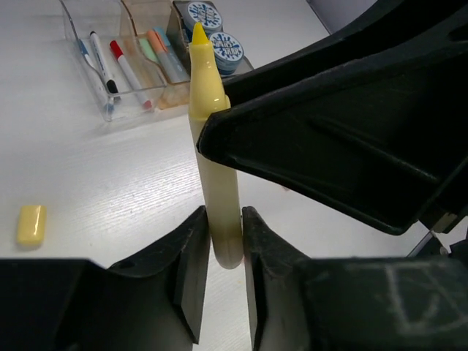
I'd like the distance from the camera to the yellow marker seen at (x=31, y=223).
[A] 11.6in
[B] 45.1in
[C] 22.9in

[A]

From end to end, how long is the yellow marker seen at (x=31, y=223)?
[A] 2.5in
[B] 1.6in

[B]

